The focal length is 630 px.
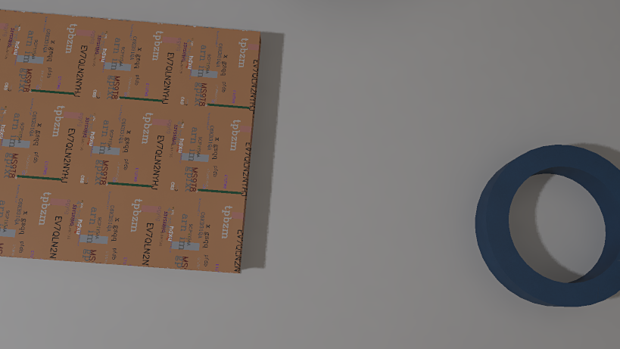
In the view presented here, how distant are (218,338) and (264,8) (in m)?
0.232

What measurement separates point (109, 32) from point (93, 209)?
12.1 cm

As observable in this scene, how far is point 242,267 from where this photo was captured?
419 mm

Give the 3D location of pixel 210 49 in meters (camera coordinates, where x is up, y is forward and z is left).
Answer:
(0.085, 0.430, 0.068)

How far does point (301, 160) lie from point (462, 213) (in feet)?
0.379

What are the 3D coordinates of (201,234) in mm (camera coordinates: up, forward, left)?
(-38, 406, 69)

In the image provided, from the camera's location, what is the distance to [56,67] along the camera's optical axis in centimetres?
42.3

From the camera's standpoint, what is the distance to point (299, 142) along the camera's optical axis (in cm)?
43.8

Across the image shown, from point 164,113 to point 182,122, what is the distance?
1.4 cm

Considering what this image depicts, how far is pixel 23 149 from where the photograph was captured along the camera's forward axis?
0.412 meters

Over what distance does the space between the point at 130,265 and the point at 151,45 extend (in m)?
0.147

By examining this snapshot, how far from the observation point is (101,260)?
400 millimetres

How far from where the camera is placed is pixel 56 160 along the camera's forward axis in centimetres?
41.1

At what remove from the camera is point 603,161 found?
0.419 m

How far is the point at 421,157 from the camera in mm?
439

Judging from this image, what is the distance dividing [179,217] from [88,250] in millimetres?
60

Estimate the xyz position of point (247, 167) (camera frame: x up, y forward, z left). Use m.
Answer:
(0.005, 0.432, 0.042)

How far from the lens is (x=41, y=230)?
15.83 inches
